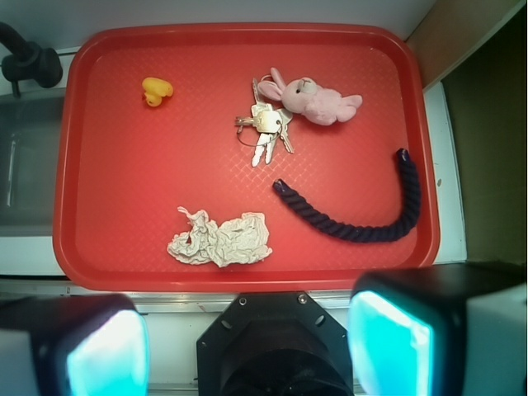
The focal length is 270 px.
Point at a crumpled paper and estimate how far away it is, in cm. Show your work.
Location: (221, 241)
Edges: (174, 235), (266, 242)
Size in the image = √((266 − 174)² + (242 − 235)²) = 92 px
Actual size ≈ 9.4 cm
Depth = focal length × actual size ÷ size in the image = 270 × 9.4 ÷ 92 = 27.6 cm
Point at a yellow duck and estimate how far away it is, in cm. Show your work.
Location: (156, 89)
Edges: (144, 91), (172, 91)
Size in the image = 172 − 144 = 28 px
Actual size ≈ 3.0 cm
Depth = focal length × actual size ÷ size in the image = 270 × 3.0 ÷ 28 = 28.9 cm
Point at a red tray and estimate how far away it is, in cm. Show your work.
Location: (108, 214)
Edges: (59, 158), (431, 158)
Size in the image = 431 − 59 = 372 px
Actual size ≈ 40.5 cm
Depth = focal length × actual size ÷ size in the image = 270 × 40.5 ÷ 372 = 29.4 cm
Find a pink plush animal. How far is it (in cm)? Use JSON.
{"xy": [313, 101], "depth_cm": 27.2}
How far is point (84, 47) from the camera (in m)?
0.31
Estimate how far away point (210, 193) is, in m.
0.29
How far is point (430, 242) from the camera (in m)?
0.28
